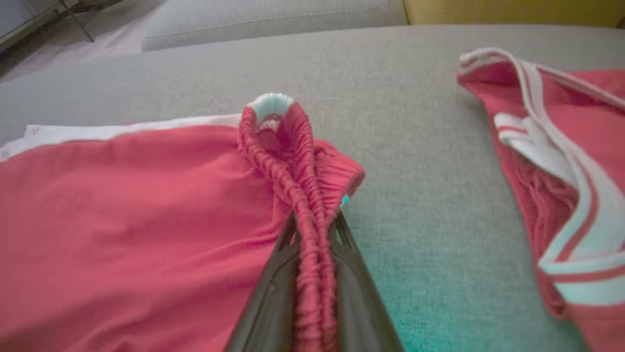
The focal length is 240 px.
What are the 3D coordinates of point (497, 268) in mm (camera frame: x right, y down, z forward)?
(85, 33, 108)

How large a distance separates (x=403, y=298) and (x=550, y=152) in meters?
0.098

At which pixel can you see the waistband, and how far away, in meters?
(313,205), 0.092 meters

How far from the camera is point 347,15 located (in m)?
0.417

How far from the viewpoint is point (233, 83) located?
21.7 cm

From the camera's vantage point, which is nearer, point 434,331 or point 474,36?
point 434,331

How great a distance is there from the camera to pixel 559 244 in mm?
91

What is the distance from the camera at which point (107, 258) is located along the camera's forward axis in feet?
0.392

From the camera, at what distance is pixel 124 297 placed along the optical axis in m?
0.104

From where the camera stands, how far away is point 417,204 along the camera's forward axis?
0.422 ft

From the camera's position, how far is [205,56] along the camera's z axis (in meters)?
0.268

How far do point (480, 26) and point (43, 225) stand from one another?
419mm

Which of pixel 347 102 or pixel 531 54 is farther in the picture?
pixel 531 54

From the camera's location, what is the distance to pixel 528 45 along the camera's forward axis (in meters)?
0.219

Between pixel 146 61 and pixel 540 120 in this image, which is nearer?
pixel 540 120

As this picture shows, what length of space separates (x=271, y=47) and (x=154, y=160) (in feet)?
0.641

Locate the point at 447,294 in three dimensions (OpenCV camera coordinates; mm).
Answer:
(60, 44, 105)

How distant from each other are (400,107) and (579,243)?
0.123m
